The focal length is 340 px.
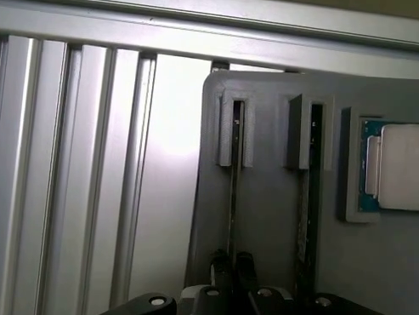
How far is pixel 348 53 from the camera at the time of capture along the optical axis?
0.186 metres

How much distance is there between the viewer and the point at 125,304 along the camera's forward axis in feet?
0.312

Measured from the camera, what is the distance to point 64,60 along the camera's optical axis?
17.8 centimetres

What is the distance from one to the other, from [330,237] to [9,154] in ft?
0.581

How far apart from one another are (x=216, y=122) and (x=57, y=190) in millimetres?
93

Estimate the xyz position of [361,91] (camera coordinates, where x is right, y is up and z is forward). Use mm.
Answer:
(81, 35, 179)

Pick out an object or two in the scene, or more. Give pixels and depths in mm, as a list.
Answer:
- grey holder (390,280): 181 mm
- ram (234,187): 174 mm

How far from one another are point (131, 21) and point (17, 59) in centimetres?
6.4

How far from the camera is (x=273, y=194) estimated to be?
178 mm

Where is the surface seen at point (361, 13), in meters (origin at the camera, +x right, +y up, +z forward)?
(0.083, 0.079, 0.186)

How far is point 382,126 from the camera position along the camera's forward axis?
17.0 centimetres

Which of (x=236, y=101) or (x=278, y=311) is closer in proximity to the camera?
(x=278, y=311)

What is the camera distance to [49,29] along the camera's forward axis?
17.5cm

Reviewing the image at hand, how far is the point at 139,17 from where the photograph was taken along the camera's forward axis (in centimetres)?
18.2

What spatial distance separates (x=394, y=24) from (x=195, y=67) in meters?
0.112

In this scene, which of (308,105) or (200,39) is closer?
(308,105)

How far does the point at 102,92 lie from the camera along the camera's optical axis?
0.179m
